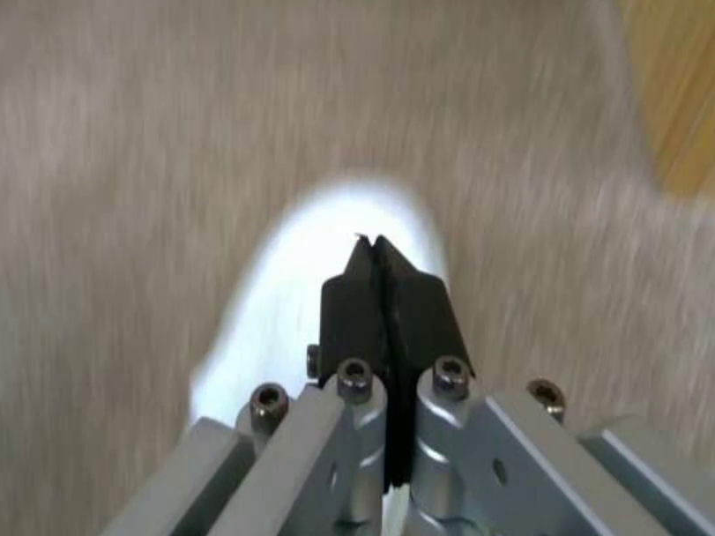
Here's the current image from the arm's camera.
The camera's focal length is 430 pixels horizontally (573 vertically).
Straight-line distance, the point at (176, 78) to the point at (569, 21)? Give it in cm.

31.4

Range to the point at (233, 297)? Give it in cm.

24.3

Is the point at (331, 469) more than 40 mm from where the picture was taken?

Yes.

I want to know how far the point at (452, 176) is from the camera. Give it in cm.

26.2

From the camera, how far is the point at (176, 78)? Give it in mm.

360

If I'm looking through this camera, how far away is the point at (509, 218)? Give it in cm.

24.1

